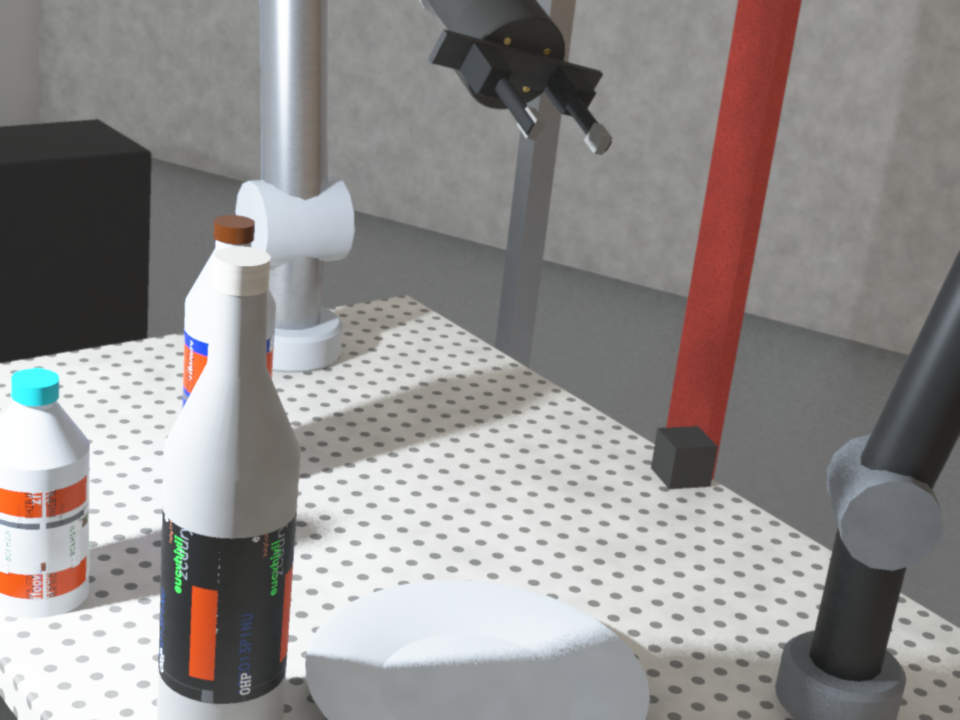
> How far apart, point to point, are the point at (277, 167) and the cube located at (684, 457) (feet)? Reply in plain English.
The distance is about 1.4 feet.
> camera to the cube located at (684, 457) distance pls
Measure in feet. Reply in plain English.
Close to 4.2 feet.
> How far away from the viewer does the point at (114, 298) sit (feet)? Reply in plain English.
Its depth is about 10.3 feet.
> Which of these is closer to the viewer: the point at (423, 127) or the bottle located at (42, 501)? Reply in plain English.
Pretty sure it's the bottle located at (42, 501).
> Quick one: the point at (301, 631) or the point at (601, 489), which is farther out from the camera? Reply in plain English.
Looks like the point at (601, 489).
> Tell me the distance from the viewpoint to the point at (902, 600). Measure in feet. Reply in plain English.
About 3.8 feet.
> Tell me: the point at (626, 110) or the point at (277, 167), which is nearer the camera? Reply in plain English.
The point at (277, 167) is nearer the lens.
